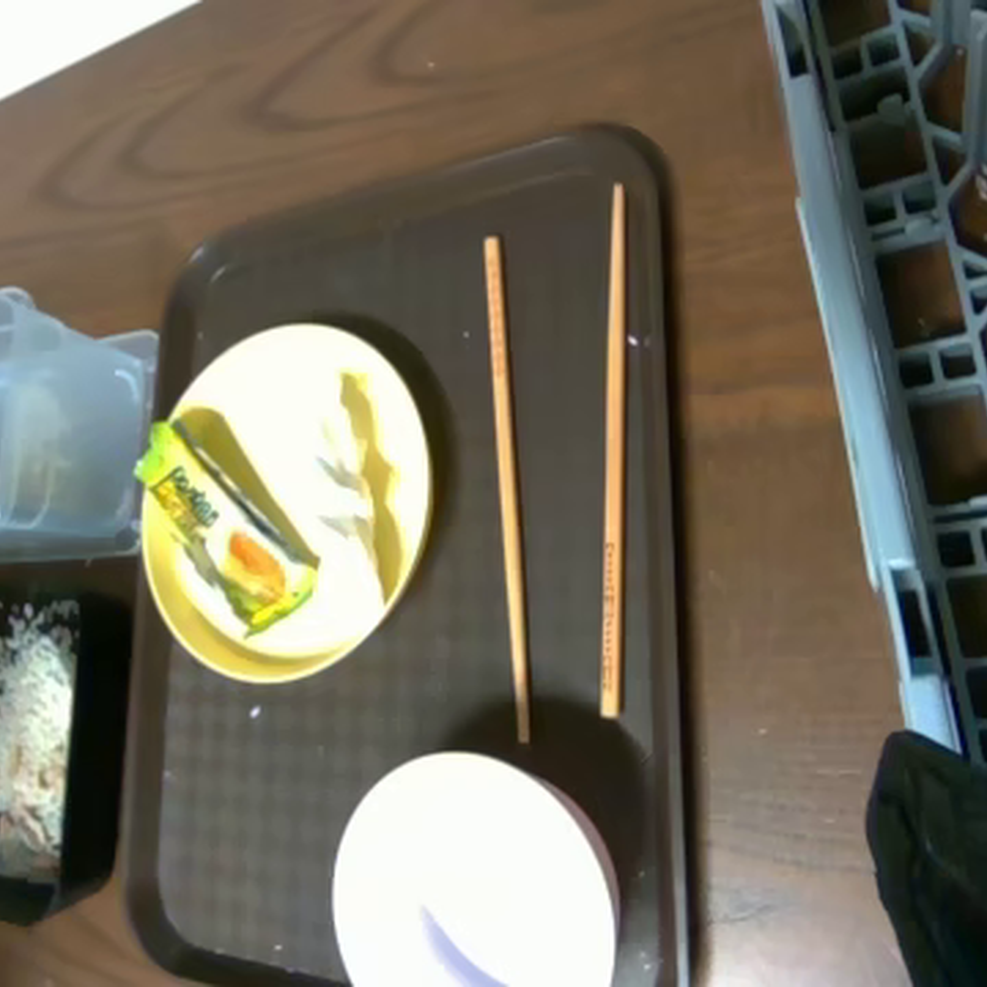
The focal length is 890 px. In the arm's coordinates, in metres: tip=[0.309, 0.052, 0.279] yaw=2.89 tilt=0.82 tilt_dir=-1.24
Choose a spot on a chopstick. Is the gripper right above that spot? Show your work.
Chopstick: at (492, 242)
Where the gripper would land: (800, 731)
Offset right in the image ≈ -0.119 m
Offset up in the image ≈ 0.231 m
Image right, in the arm's axes = (cos(yaw), sin(yaw)) = (cos(2.89), sin(2.89)) = (-0.969, 0.249)
Image up, in the arm's axes = (-sin(yaw), cos(yaw)) = (-0.249, -0.969)
Move = offset right × image right + offset up × image up = -0.119 × (-0.969, 0.249) + 0.231 × (-0.249, -0.969) = (0.058, -0.253) m
Target = tip + move = (0.309, 0.052) + (0.058, -0.253) = (0.367, -0.201) m
Length of the move = √(0.058² + (-0.253)²) = 0.260 m
Lined up (within 0.02 m)? 0.260 ≥ 0.02, so no
